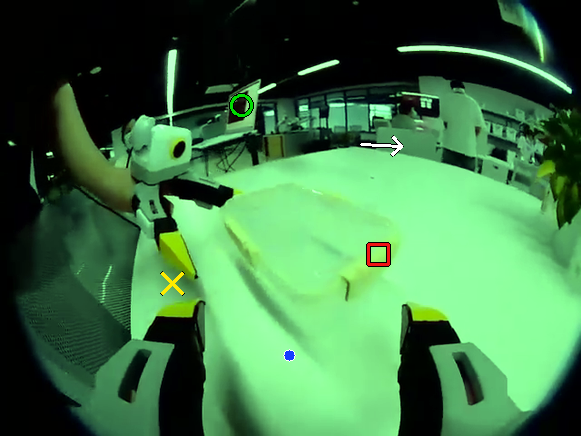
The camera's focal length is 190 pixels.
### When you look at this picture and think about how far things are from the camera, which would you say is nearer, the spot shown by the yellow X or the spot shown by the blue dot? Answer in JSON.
{"result": "spot shown by the blue dot"}

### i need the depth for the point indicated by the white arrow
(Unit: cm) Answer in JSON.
{"result_cm": 115.1}

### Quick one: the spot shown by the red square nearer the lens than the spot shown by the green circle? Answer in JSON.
{"result": true}

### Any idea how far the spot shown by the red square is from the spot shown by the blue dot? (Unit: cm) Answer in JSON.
{"result_cm": 10.2}

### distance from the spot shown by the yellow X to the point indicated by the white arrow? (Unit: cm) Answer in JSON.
{"result_cm": 144.4}

